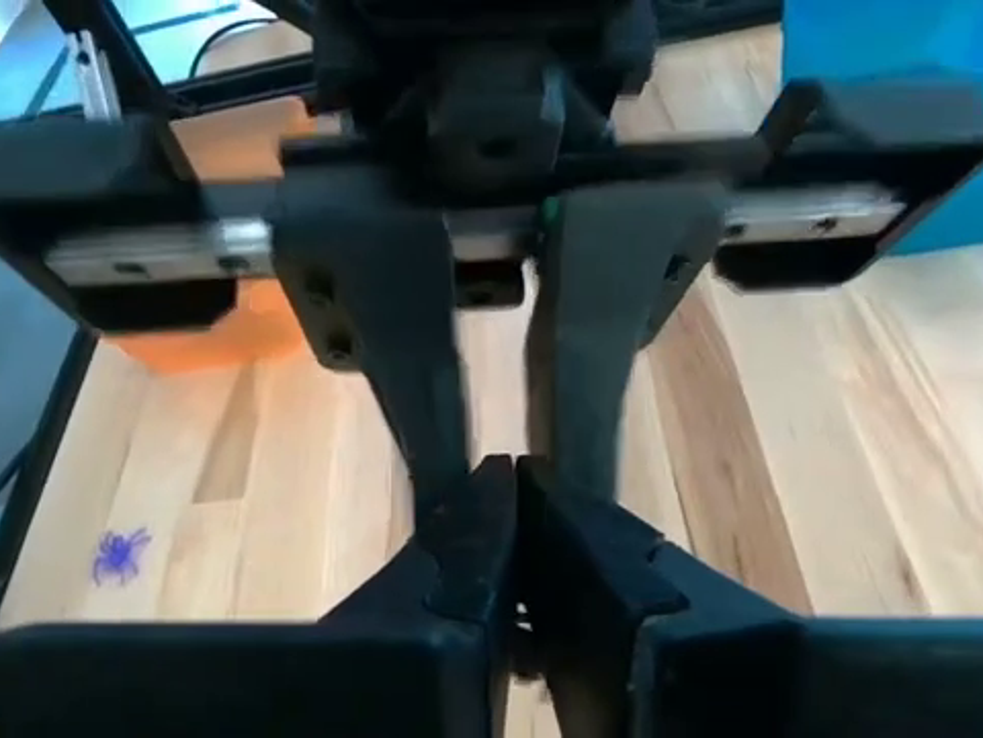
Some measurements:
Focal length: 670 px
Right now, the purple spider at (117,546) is 332 millimetres from the gripper tips.
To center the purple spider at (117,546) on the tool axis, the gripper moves 201 millimetres left and 163 millimetres down.
